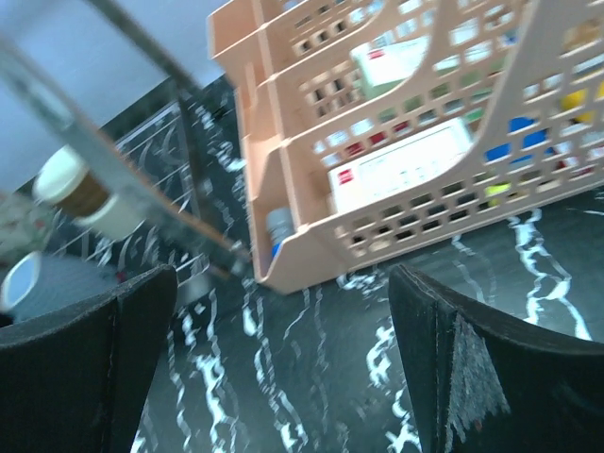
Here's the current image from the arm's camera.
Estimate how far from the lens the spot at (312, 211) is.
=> 0.294 m
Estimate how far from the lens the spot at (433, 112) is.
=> 0.289 m
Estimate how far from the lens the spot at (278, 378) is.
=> 0.310 m
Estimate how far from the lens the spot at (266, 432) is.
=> 0.296 m
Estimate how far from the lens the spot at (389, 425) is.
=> 0.260 m
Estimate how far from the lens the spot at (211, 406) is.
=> 0.326 m
